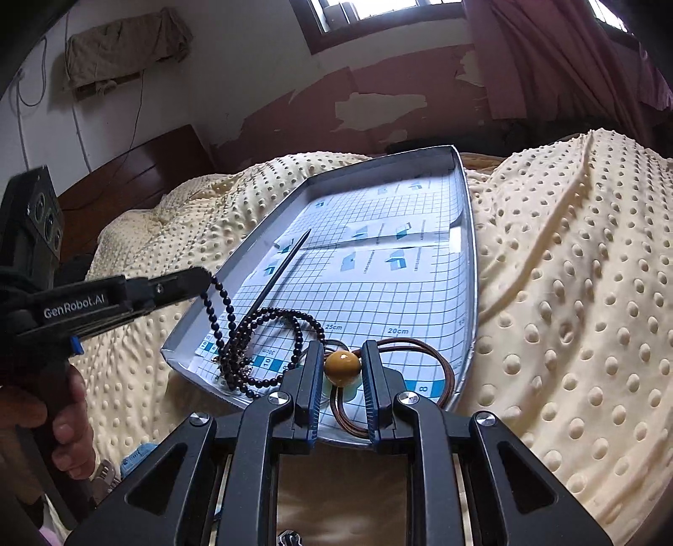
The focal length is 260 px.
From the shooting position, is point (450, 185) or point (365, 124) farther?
point (365, 124)

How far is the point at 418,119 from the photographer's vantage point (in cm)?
80.2

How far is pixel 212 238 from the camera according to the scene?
1.184 ft

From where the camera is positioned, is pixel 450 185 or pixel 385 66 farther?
pixel 385 66

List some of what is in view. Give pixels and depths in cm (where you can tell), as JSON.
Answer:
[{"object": "cord necklace", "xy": [420, 357]}, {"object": "bedspread", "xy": [568, 293]}, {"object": "tray", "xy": [464, 235]}, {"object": "thin stick", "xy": [279, 268], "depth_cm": 26.7}, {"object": "bead strand", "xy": [268, 328]}]

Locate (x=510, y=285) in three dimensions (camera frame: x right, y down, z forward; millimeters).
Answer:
(113, 1, 144)

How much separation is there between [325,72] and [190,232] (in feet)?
2.848

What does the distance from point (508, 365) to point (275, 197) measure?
393 millimetres

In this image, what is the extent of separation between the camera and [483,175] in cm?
31.3

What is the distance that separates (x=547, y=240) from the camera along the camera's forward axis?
0.146m

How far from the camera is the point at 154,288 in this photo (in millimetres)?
119

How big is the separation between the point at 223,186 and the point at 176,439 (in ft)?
2.289

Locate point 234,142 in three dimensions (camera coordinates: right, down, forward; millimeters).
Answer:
(-576, -792, 1209)

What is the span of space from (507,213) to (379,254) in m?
0.133

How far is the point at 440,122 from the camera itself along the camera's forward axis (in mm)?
771

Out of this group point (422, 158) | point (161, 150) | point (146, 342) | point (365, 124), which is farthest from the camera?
point (161, 150)

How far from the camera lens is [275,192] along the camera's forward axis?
0.405 metres

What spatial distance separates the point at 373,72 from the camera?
73.7cm
